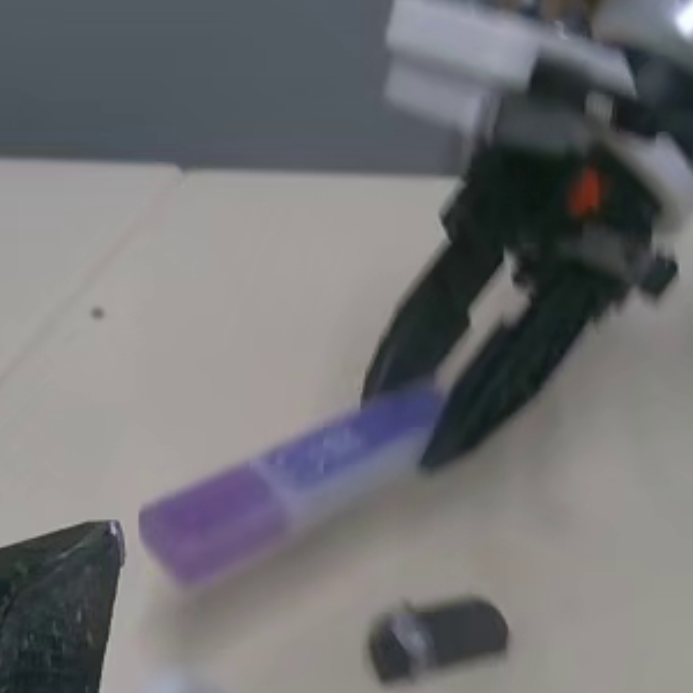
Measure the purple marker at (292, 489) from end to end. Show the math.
Actual size ≈ 10.1 cm
Endpoints: (154, 554), (435, 423)
Apparent size = √((435 - 154)² + (554 - 423)²) = 310 px
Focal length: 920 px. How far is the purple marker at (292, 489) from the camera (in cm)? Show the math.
Distance = focal length · actual size / apparent size = 920 · 10.1 / 310 = 30.0 cm
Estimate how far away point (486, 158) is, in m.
0.281
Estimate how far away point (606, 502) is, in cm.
31.5
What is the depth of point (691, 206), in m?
0.272
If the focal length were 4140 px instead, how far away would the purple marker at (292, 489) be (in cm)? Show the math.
Distance = focal length · actual size / apparent size = 4140 · 10.1 / 310 = 134.9 cm
